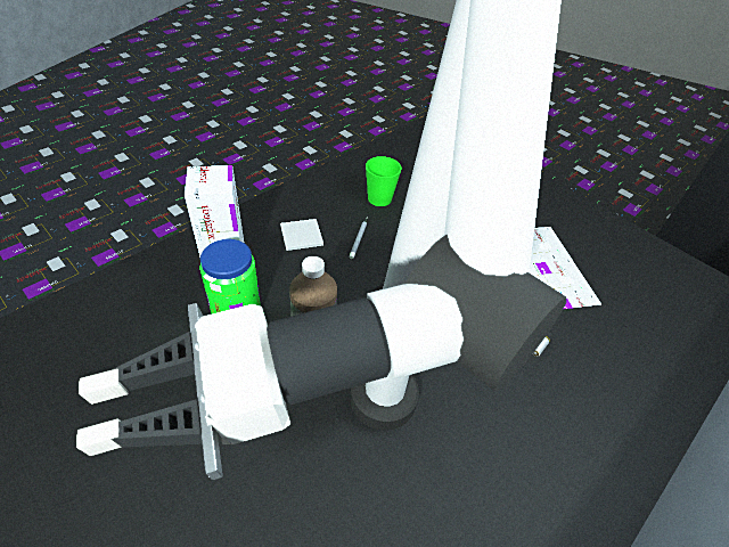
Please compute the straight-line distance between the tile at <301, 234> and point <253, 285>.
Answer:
22.4 centimetres
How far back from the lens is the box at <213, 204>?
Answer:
72.7 centimetres
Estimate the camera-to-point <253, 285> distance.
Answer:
74.6 centimetres
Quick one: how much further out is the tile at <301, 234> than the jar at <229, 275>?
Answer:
24.7 centimetres
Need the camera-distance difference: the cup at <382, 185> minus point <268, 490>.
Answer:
34.8 centimetres
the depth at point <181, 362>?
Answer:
29.6 centimetres
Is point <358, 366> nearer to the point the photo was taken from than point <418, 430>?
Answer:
yes
